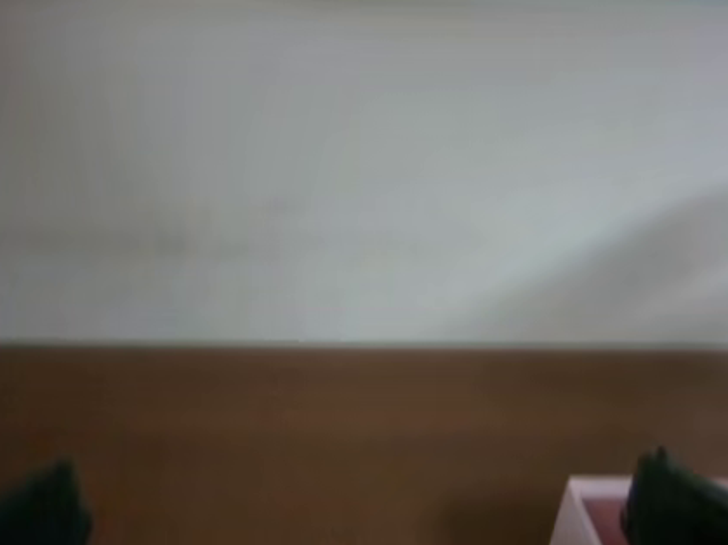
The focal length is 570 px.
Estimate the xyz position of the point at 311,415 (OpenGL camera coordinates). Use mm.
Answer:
(-50, -138, -540)

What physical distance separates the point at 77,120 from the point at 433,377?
0.440 meters

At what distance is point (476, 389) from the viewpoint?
1.933 feet

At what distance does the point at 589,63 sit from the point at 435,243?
0.229m

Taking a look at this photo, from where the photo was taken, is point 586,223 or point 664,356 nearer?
point 586,223

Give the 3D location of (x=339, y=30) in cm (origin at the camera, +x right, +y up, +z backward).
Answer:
(-2.2, 22.0, -51.7)

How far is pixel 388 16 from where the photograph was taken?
0.514 meters

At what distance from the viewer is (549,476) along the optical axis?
1.574 feet

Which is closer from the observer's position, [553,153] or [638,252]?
[553,153]

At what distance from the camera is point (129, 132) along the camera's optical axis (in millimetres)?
546

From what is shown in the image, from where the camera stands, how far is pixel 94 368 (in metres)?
0.595

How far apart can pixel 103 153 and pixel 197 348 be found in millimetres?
231

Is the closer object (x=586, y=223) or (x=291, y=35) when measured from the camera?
(x=291, y=35)

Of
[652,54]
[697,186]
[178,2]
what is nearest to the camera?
[178,2]

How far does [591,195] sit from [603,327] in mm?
169

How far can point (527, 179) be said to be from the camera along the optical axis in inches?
23.03

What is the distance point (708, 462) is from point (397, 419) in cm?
28.2

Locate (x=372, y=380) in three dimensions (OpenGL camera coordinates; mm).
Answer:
(9, -115, -595)

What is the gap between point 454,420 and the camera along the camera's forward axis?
21.38 inches

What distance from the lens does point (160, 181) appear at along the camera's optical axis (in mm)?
568

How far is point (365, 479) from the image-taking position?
467 millimetres

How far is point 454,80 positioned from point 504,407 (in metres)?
0.323

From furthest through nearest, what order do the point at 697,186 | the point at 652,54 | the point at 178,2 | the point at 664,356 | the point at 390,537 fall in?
the point at 664,356, the point at 697,186, the point at 652,54, the point at 178,2, the point at 390,537
